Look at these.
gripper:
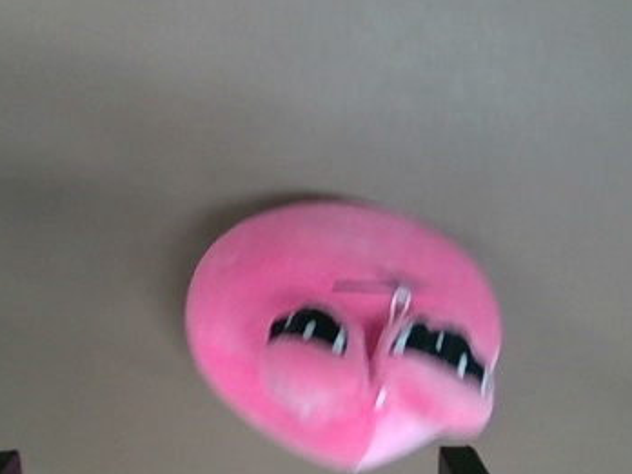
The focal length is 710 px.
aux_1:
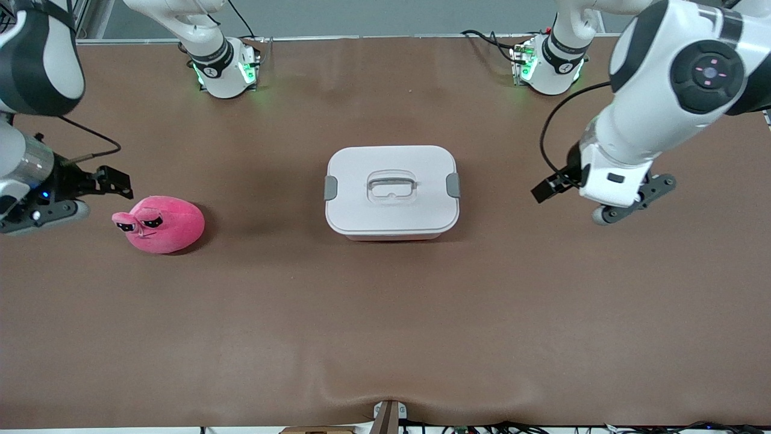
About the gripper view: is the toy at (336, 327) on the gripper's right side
yes
